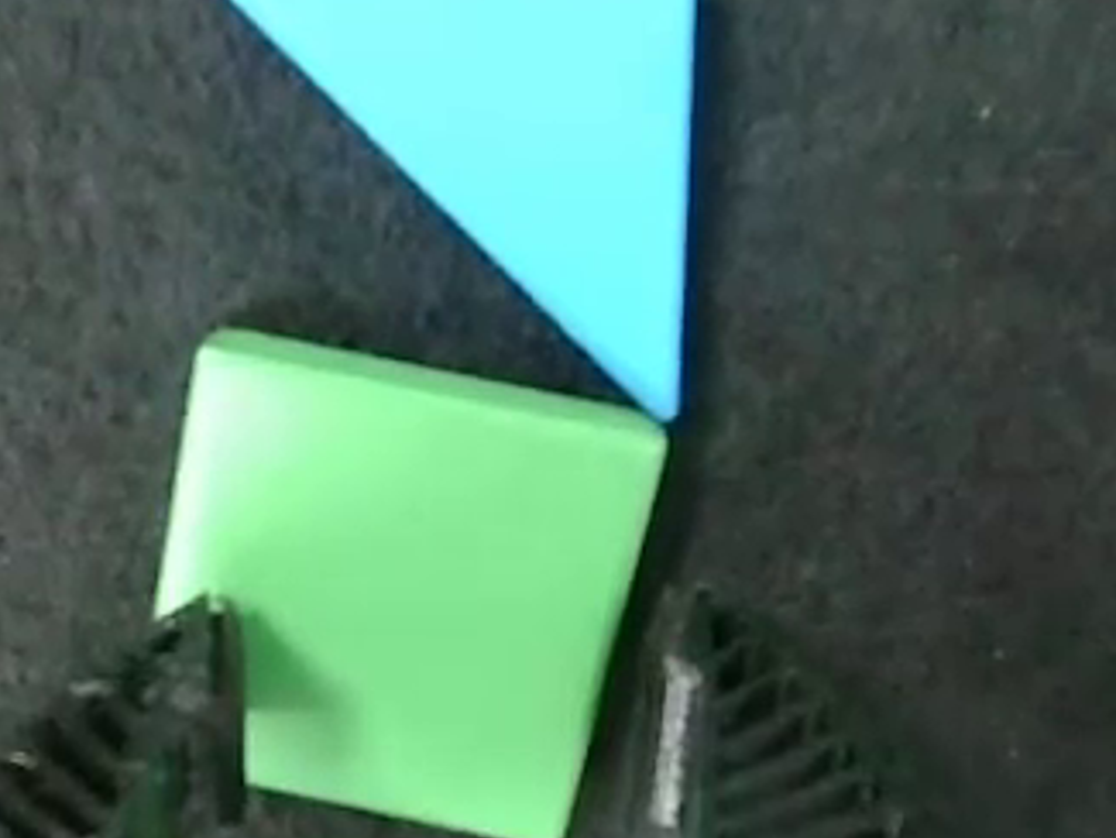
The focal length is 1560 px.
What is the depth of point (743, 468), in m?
0.13
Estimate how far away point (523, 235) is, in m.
0.11
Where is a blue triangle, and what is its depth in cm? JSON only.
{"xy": [523, 73], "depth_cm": 11.0}
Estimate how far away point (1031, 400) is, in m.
0.12
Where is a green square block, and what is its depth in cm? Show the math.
Location: (417, 537)
Edges: (168, 539), (611, 635)
Size in pixels = √((611 − 168)² + (635 − 539)²) = 453 px
Physical size ≈ 3.5 cm
Distance = focal length × physical size ÷ size in pixels = 1560 × 3.5 ÷ 453 = 12.1 cm
